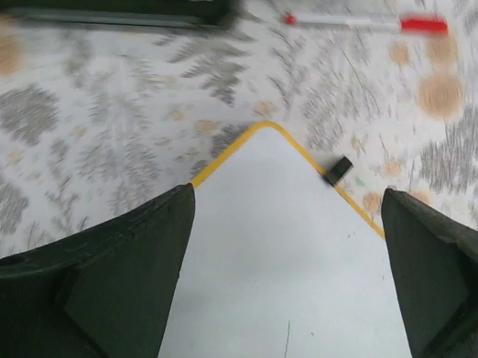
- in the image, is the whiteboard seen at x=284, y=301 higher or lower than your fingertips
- The whiteboard seen at x=284, y=301 is lower in the image.
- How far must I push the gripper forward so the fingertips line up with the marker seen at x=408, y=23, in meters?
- About 0.230 m along the axis.
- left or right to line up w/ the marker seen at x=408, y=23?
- Confirmed: right.
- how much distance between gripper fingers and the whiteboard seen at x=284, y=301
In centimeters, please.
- The whiteboard seen at x=284, y=301 is 14.3 cm away.
